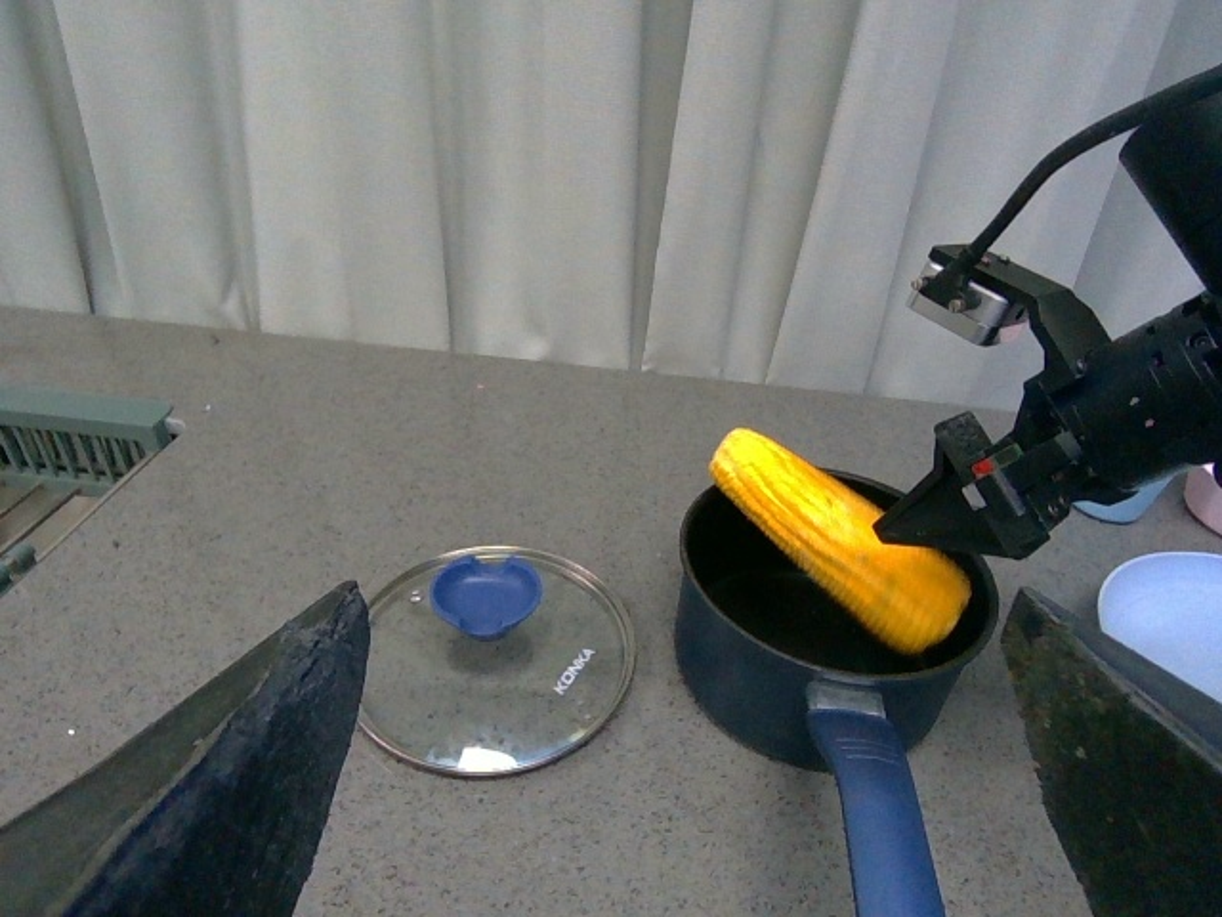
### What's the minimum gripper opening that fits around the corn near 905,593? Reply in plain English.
Width-wise, the corn near 905,593 comes in at 5.0cm.

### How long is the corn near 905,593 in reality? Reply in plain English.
The longest visible dimension of the corn near 905,593 is 15.5cm.

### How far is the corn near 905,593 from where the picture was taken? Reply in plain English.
The distance between the lens and the corn near 905,593 is 38.1cm.

